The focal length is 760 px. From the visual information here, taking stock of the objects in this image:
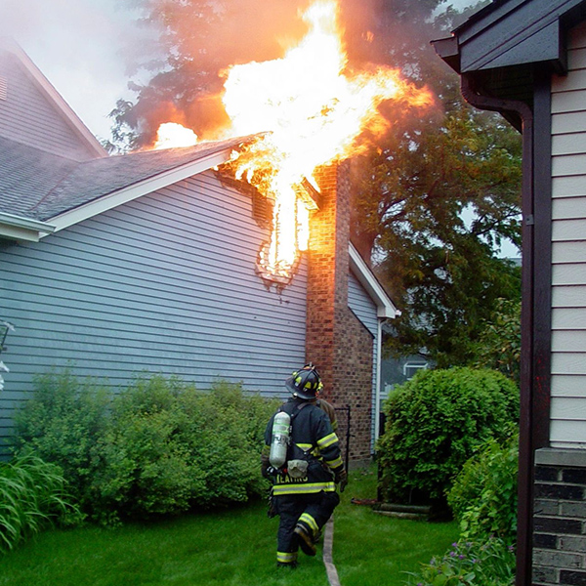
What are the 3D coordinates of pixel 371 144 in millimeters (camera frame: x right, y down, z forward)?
(2549, -4830, 24594)

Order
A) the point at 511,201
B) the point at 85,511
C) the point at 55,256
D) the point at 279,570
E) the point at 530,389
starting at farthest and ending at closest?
the point at 511,201 > the point at 55,256 > the point at 85,511 > the point at 279,570 > the point at 530,389

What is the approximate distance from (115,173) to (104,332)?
301cm

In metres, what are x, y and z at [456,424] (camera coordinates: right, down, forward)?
(2.17, 1.75, 10.08)

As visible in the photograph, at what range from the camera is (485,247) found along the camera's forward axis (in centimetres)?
2634

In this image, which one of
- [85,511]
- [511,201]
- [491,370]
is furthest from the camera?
[511,201]

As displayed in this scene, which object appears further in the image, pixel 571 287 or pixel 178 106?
pixel 178 106

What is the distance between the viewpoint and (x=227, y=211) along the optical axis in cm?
1332

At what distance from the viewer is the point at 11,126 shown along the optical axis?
1569cm

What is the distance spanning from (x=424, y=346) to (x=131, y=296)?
16.1 m

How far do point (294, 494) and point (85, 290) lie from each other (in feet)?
16.2

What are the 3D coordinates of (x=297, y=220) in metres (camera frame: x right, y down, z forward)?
(0.09, -1.41, 14.73)

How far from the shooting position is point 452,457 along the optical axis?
10078 millimetres

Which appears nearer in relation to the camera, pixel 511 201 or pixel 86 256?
pixel 86 256

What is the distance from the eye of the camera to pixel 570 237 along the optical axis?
480 cm

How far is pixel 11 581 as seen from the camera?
6328 mm

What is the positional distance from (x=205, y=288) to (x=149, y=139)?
16.9 meters

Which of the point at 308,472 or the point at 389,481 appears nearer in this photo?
the point at 308,472

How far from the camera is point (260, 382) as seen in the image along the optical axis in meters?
13.9

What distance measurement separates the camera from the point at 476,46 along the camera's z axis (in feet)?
17.2

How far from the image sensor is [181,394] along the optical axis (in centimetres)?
1090

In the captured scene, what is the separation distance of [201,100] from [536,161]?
75.4 ft

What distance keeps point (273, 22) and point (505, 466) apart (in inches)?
809
